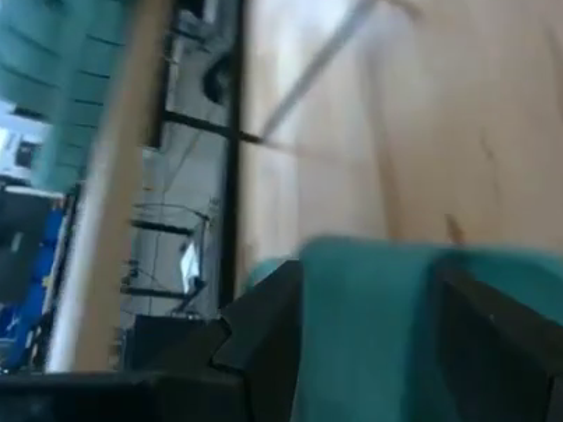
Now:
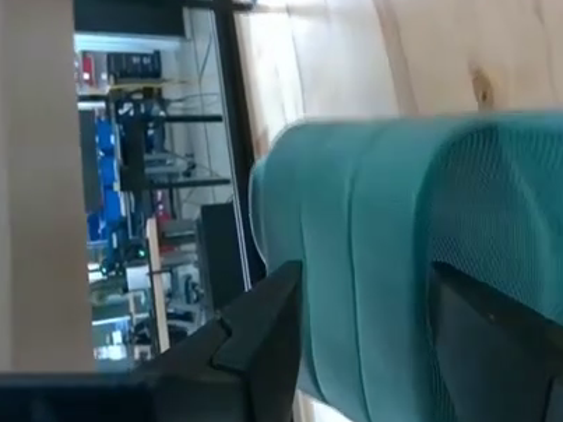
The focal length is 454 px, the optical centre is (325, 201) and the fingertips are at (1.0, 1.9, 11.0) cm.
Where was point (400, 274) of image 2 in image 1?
[395, 344]
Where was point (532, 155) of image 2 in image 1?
[490, 272]
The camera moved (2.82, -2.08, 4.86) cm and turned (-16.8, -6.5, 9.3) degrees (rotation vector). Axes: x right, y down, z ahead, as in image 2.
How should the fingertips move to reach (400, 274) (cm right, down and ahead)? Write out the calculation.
Match in image 1: (395, 344)
Lens distortion: small
Corrected for the turn = (395, 344) rotated by (16.8, 6.5, -9.3) degrees = (456, 192)
Parallax in y = 192 - 274 = -82 px
Pixels from centre = 192 - 201 = -9 px
Depth = (focal length * move down - pixels from centre * move ahead) / parallax = (454 * (-2.08) - (-9) * 4.86) / (-82) = (-944.32 - (-43.74)) / (-82) = -900.58 / (-82) = 11.0 cm
Right of the camera = (x - centre x) * depth / focal length = (400 - 325) * 11.0 / 454 = 1.8 cm
Down from the camera = (y - centre y) * depth / focal length = (274 - 201) * 11.0 / 454 = 1.8 cm
From the fingertips = (right, down, depth) - fingertips = (1.8, 1.8, 11.0) - (1.0, 1.9, 11.0) = (0.8, -0.1, 0.0) cm
Is that point where the fingertips would close? yes
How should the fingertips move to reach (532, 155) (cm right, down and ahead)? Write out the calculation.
Match in image 1: (490, 272)
Lens distortion: small
Corrected for the turn = (490, 272) rotated by (16.8, 6.5, -9.3) degrees = (551, 105)
Parallax in y = 105 - 155 = -50 px
Pixels from centre = 105 - 201 = -96 px
Depth = (focal length * move down - pixels from centre * move ahead) / parallax = (454 * (-2.08) - (-96) * 4.86) / (-50) = (-944.32 - (-466.56)) / (-50) = -477.76 / (-50) = 9.6 cm
Right of the camera = (x - centre x) * depth / focal length = (532 - 325) * 9.6 / 454 = 4.4 cm
Down from the camera = (y - centre y) * depth / focal length = (155 - 201) * 9.6 / 454 = -1.0 cm
From the fingertips = (right, down, depth) - fingertips = (4.4, -1.0, 9.6) - (1.0, 1.9, 11.0) = (3.4, -2.9, -1.4) cm
Is that point where the fingertips would close? no
